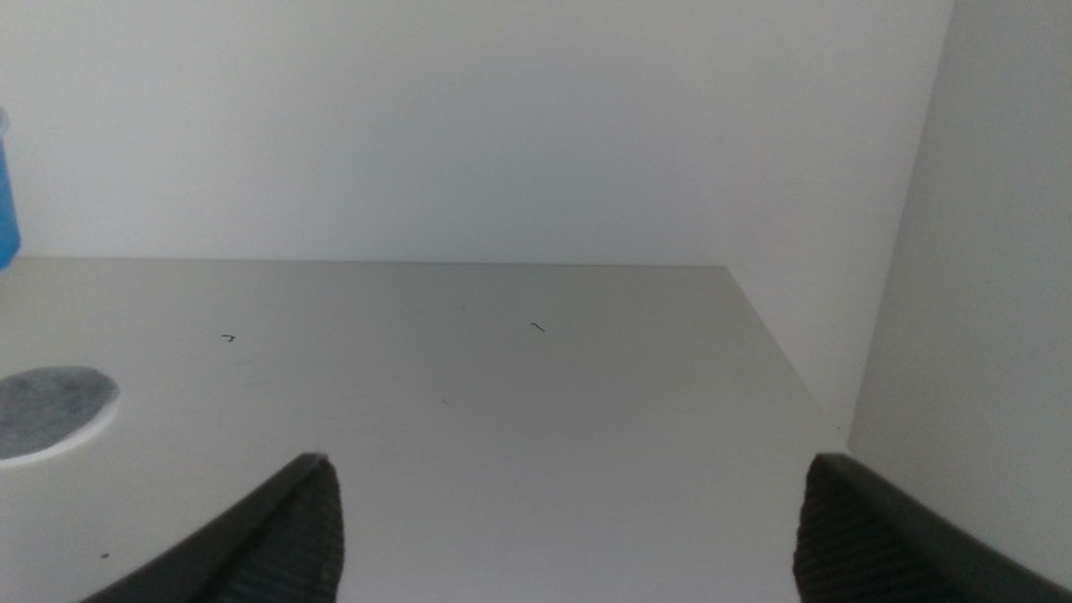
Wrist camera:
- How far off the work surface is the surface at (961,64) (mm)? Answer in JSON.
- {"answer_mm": 187}
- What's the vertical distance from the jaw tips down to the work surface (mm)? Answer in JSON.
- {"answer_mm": 181}
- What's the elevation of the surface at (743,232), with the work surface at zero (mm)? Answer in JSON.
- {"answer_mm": 33}
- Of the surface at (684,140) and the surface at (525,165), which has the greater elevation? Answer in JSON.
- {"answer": "surface at (684,140)"}
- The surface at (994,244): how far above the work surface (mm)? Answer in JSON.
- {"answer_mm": 77}
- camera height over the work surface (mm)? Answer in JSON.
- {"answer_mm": 260}
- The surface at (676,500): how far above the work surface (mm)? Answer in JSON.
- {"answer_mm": 0}
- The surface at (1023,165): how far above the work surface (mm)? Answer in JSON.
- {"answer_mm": 136}
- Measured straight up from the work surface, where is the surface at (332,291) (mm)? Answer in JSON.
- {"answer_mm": 0}
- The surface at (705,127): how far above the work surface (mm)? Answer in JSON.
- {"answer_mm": 124}
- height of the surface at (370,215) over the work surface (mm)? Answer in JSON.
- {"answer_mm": 36}
